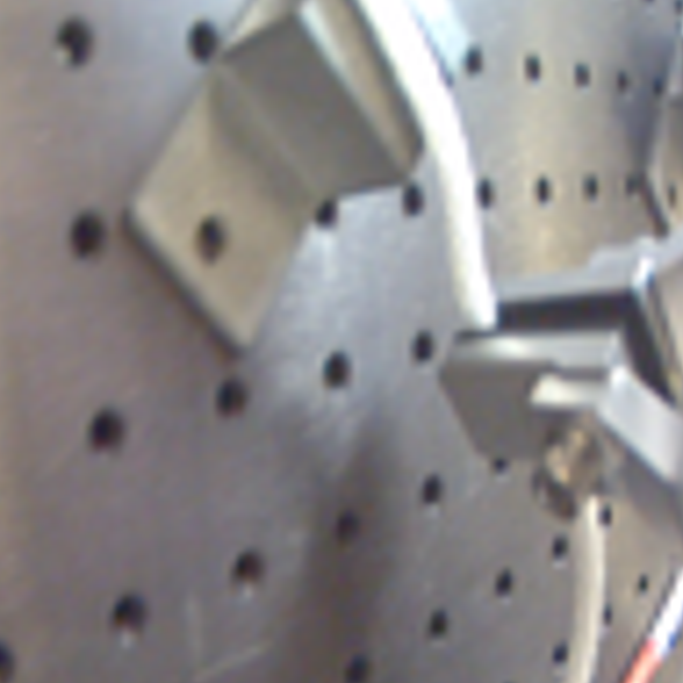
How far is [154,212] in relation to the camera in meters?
0.119

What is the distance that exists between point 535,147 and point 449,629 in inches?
3.67

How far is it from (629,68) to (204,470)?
0.168 m

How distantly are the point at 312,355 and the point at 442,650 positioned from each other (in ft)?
0.211

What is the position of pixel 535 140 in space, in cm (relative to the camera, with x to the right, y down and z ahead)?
(5.0, -3.9, 18.9)

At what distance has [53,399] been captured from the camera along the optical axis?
4.41 inches

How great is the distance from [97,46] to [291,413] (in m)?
0.061

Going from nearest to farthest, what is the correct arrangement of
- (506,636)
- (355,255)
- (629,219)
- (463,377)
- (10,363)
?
(10,363), (463,377), (355,255), (506,636), (629,219)

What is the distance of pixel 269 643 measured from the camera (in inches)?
5.45

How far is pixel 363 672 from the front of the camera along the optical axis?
157 millimetres

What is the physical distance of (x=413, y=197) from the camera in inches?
6.50

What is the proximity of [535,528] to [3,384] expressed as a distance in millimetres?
136

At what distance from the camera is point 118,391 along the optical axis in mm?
119

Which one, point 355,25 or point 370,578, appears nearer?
point 355,25

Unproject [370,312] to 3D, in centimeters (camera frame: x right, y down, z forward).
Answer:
(0.6, -0.4, 15.3)

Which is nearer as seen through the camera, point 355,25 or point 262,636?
point 355,25

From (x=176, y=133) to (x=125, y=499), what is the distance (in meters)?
0.046

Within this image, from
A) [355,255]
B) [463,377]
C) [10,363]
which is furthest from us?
[355,255]

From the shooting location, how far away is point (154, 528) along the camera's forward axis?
0.123 m

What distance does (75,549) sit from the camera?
0.375 feet

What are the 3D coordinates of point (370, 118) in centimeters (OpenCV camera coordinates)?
(0.5, -2.6, 11.7)

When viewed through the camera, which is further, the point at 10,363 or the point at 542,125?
the point at 542,125

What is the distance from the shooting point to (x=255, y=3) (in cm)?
13.1
